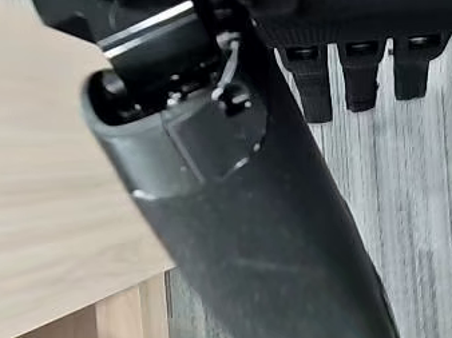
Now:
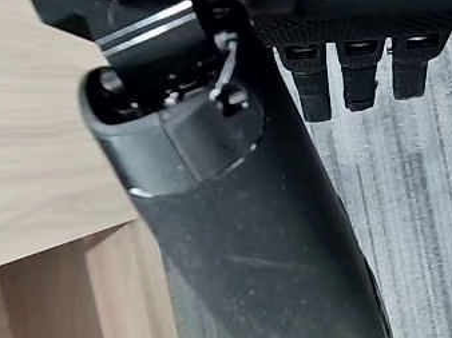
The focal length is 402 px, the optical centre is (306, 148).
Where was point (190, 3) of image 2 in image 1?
on the gripper
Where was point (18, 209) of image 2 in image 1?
[38, 263]
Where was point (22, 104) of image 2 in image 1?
[56, 160]
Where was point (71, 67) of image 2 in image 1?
hidden
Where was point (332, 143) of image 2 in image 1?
hidden
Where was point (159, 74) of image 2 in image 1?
on the gripper
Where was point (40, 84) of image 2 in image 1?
[75, 139]
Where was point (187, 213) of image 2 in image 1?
on the gripper
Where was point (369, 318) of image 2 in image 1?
on the gripper
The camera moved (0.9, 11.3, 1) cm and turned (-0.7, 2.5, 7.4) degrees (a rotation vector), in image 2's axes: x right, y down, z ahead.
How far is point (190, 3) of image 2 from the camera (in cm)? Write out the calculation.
Same point in image 1: it moves with the camera, so can't triangulate
Estimated depth ≈ 5.6 cm
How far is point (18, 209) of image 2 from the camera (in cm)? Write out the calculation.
Same point in image 1: (38, 263)
Lens distortion: small
With the camera's turn undone = (38, 263) rotated by (0.7, -2.5, -7.4) degrees = (31, 297)
Disparity in y = 297 - 209 = 88 px
Pixels from centre = 297 - 148 = 149 px
Depth = (focal length * move down - pixels from centre * move ahead) / disparity = (402 * 11.3 - 149 * 1) / 88 = (4542.6 - 149) / 88 = 4393.6 / 88 = 49.9 cm
